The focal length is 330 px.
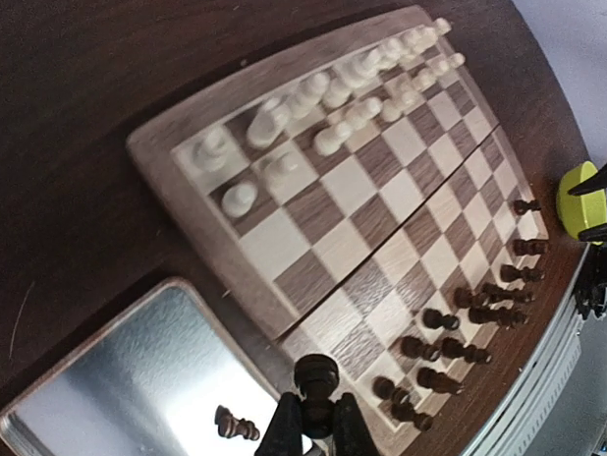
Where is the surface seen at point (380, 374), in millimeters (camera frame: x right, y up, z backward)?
(52, -99, -205)

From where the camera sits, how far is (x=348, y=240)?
0.669 ft

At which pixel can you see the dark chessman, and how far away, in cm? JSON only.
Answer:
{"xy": [315, 372], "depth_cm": 9.8}

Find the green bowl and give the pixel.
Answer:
(578,199)

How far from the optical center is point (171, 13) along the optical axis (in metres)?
0.198

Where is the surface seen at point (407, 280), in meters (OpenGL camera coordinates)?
(0.071, -0.036, -0.219)

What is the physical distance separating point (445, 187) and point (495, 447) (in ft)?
1.026

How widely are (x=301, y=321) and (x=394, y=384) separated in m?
0.078

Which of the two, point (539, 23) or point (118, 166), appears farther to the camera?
point (539, 23)

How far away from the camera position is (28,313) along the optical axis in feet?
0.494

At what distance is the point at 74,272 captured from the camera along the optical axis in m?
0.165

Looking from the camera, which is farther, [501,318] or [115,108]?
[501,318]

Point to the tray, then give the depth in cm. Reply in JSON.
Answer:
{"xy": [90, 352], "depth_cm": 16.1}

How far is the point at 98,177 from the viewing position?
175 mm

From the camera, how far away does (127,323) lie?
173mm

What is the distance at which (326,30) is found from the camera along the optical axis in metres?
0.244

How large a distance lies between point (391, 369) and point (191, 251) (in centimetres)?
15.4

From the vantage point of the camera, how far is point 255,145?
0.183m

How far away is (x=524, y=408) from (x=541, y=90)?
449 millimetres

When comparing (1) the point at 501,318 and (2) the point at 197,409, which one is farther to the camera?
(1) the point at 501,318
